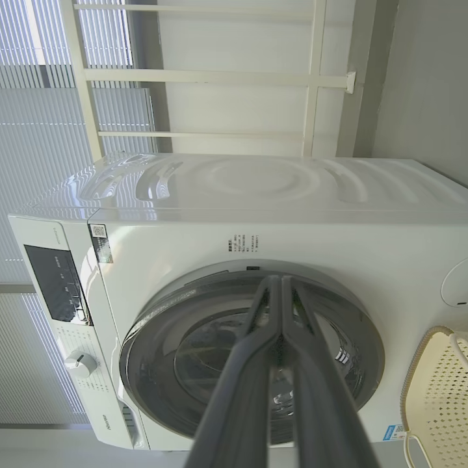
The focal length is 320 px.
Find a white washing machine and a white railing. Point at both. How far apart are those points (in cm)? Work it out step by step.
White washing machine: pixel (155, 241), depth: about 46.6 cm
White railing: pixel (311, 80), depth: about 106.1 cm
Difference across the image: about 60.4 cm
Depth difference = 106.1 - 46.6 = 59.5 cm
Total distance = sqrt(difference across the image^2 + depth difference^2) = sqrt(60.4^2 + 59.5^2) = 84.8 cm
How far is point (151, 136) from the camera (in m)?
1.178
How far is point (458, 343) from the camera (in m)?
0.493
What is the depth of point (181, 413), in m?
0.624
